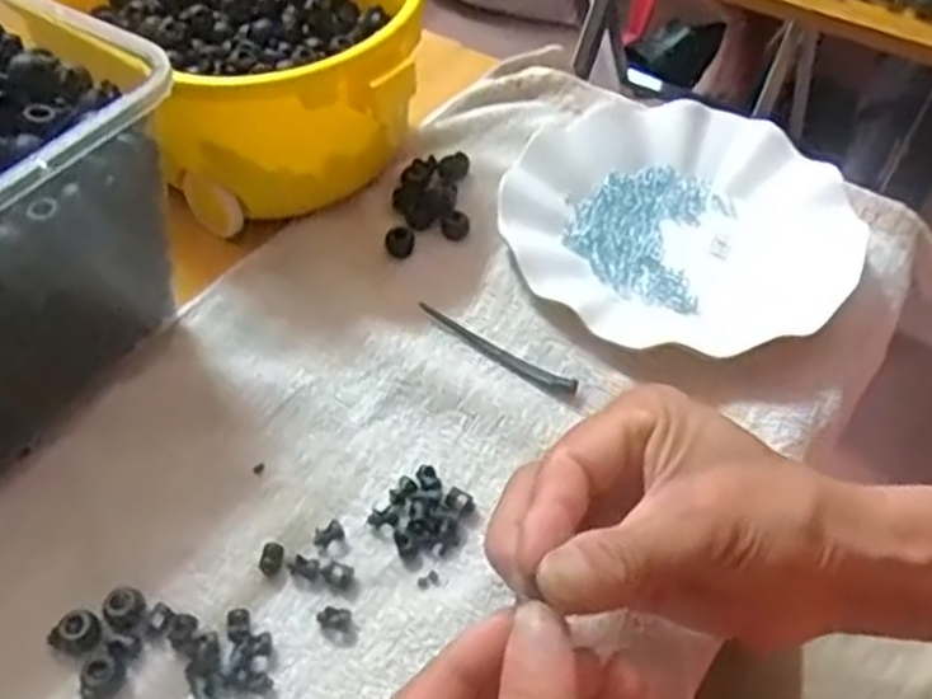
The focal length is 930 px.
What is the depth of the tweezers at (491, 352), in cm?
44.5
